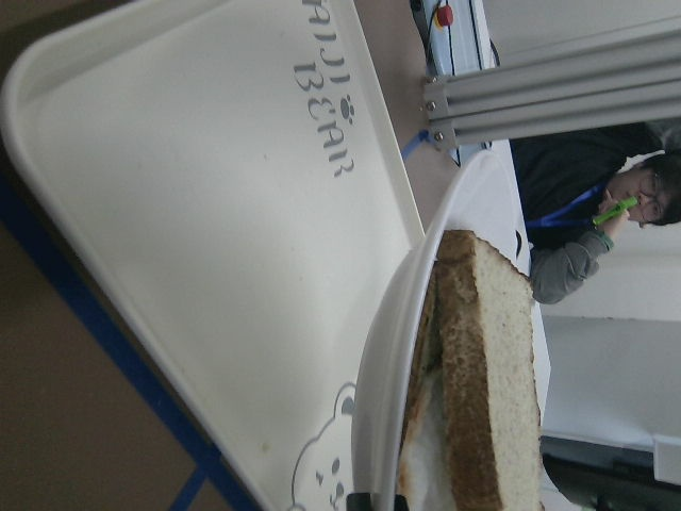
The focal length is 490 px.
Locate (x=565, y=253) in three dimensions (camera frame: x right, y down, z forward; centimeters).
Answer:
(60.8, -1.2, 134.1)

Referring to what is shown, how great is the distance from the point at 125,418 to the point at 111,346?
3.2cm

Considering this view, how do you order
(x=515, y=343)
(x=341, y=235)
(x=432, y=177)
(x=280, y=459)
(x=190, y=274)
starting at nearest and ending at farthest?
(x=515, y=343) → (x=190, y=274) → (x=280, y=459) → (x=341, y=235) → (x=432, y=177)

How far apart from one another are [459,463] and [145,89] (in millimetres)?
196

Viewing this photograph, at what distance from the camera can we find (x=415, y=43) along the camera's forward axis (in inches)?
18.58

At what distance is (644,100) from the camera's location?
1.338 feet

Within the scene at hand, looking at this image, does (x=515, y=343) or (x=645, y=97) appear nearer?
(x=515, y=343)

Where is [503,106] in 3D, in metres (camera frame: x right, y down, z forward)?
(0.151, -0.141, 0.460)

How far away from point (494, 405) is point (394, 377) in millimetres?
41

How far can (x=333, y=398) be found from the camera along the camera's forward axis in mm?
338

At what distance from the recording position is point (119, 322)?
0.205 m

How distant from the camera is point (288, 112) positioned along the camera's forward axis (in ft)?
0.995

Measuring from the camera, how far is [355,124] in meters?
0.373

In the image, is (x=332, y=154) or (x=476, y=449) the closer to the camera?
(x=476, y=449)

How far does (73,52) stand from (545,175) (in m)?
1.392

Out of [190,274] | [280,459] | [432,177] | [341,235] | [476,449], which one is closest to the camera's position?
[476,449]

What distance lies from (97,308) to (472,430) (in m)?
0.150

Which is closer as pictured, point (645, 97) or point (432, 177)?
point (645, 97)

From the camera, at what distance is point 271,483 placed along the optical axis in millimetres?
281

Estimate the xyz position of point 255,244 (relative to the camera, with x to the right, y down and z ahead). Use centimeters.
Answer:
(-4.7, -0.8, 27.5)

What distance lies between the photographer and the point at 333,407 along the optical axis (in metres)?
0.338

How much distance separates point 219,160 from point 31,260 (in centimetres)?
10.4

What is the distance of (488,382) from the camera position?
0.169m
